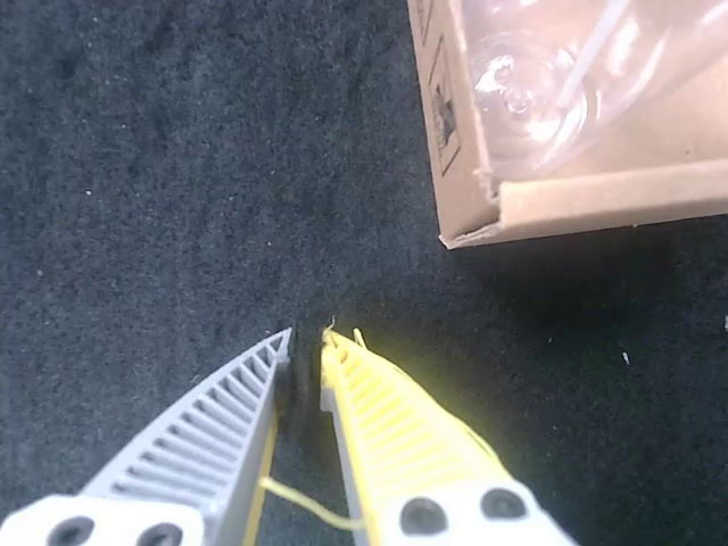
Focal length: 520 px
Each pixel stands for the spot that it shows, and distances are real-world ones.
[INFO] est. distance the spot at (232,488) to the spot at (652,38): 15.8 cm.
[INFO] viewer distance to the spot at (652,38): 14.7 cm.
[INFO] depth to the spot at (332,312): 13.8 cm.
